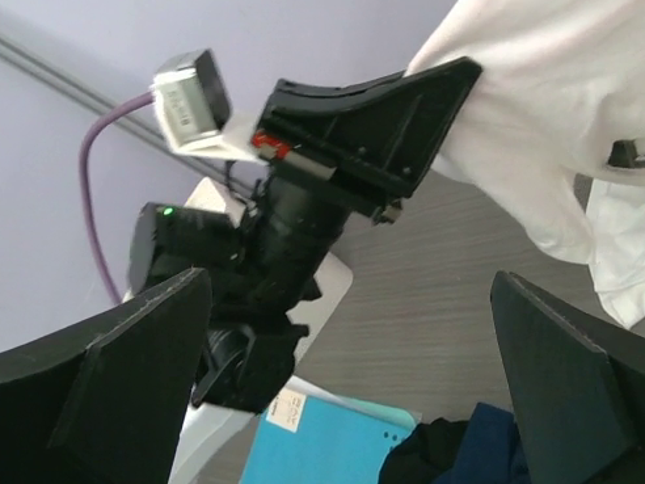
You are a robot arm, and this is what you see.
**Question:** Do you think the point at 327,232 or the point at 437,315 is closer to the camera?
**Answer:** The point at 327,232.

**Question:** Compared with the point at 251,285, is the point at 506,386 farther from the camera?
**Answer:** Yes.

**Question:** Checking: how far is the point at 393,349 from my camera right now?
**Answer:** Approximately 781 millimetres.

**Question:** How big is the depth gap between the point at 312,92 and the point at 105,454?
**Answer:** Approximately 216 millimetres.

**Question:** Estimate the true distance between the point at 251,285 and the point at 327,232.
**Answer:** Approximately 61 millimetres.

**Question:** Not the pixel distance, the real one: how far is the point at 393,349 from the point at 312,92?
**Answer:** Approximately 549 millimetres.

